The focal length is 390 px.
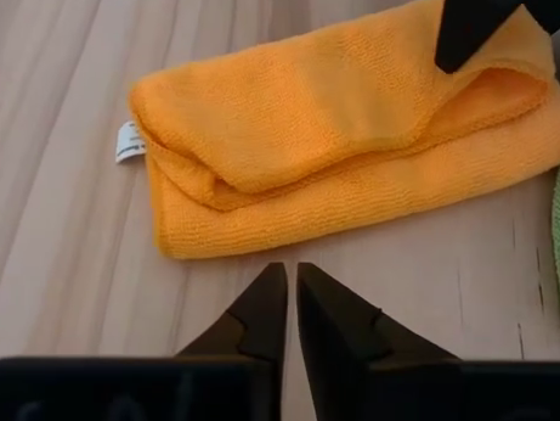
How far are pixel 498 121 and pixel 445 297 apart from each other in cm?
8.3

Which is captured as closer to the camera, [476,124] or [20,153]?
[476,124]

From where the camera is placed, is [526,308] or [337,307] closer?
[337,307]

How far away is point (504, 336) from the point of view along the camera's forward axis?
6.48 inches

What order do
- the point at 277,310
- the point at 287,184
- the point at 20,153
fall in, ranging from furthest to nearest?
the point at 20,153 → the point at 287,184 → the point at 277,310

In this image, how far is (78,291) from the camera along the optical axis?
178 mm

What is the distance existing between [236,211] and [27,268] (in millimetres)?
107

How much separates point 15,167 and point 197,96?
11.1 centimetres

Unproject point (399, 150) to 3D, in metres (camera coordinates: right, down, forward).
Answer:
(0.053, -0.027, 0.180)

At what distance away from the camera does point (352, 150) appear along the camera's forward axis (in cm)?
17.4

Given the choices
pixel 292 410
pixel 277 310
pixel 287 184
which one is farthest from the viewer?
pixel 287 184

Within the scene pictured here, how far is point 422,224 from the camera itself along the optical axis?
18.6 centimetres

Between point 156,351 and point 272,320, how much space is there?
0.116m

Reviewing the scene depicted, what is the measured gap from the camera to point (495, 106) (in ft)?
0.587

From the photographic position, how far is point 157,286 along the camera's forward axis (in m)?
0.178

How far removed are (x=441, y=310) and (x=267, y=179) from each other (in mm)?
93

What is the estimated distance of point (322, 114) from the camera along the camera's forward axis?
180 mm

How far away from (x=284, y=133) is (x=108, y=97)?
11.4 centimetres

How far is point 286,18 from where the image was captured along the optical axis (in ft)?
0.787

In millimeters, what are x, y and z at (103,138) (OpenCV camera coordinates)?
(-97, -40, 212)

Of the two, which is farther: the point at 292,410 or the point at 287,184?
the point at 287,184

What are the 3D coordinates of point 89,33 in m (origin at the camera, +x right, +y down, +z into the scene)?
(-0.121, -0.112, 0.244)

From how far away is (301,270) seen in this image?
3.95 inches
